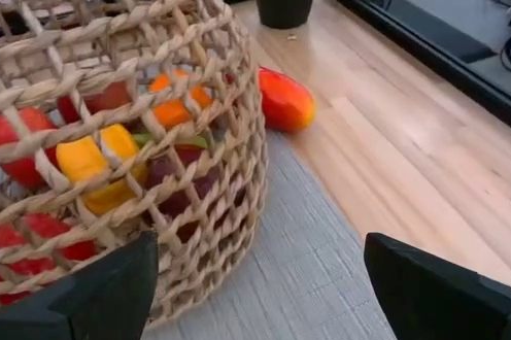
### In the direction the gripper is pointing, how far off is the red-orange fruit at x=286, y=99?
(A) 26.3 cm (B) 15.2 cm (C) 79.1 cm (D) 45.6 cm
(A)

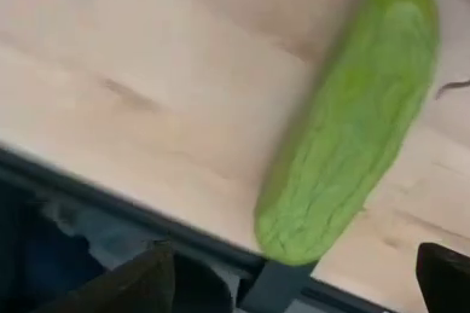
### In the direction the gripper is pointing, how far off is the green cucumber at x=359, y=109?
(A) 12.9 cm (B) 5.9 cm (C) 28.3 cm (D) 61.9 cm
(B)

